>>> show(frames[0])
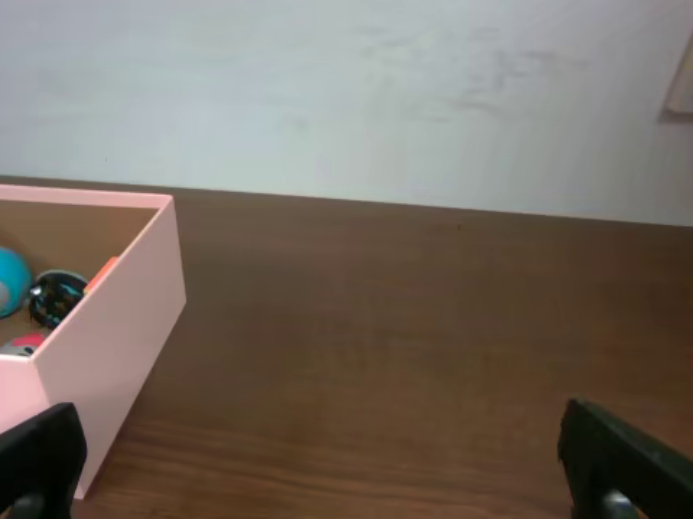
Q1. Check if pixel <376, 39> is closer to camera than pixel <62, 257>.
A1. no

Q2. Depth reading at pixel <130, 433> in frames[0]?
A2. about 28.4cm

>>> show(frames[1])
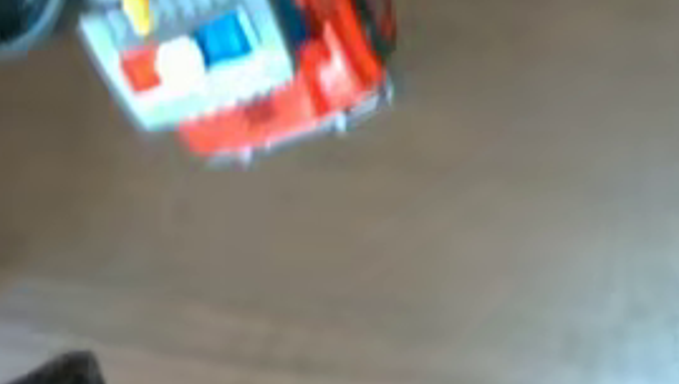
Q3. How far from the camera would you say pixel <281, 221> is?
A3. about 26.7cm

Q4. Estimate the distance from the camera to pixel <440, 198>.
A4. about 25.4cm

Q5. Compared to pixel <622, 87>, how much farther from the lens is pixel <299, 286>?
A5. about 4.5cm

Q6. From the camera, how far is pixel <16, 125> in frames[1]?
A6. about 27.4cm

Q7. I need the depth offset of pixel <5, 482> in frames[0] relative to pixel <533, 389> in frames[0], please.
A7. about -28.1cm

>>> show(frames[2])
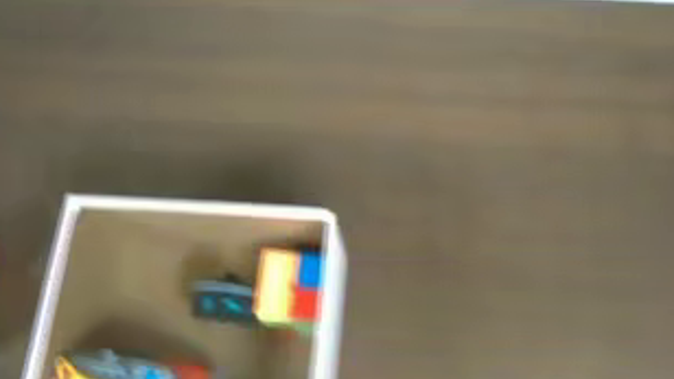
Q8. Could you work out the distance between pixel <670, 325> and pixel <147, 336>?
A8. about 39.8cm

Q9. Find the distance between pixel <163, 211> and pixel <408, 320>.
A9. about 20.0cm

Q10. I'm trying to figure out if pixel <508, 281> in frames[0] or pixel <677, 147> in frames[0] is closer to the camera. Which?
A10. pixel <508, 281> in frames[0]

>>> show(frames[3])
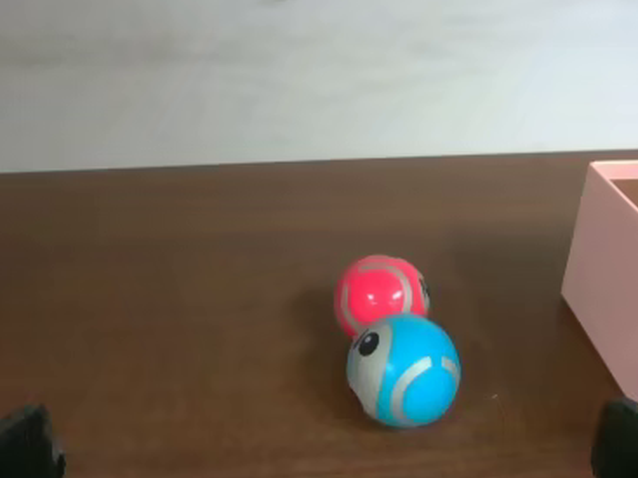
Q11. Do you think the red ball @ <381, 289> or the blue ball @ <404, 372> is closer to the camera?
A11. the blue ball

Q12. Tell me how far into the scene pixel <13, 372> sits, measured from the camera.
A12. about 35.5cm

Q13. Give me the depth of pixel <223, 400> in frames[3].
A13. about 32.8cm

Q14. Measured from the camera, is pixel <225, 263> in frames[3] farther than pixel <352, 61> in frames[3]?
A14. no

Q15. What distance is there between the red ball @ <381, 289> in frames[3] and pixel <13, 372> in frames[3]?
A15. about 23.5cm

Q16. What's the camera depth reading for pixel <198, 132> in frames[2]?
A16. about 62.2cm

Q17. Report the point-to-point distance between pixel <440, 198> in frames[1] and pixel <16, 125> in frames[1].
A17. about 13.2cm

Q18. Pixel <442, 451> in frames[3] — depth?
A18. about 29.1cm

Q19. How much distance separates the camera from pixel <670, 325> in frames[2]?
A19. about 52.2cm

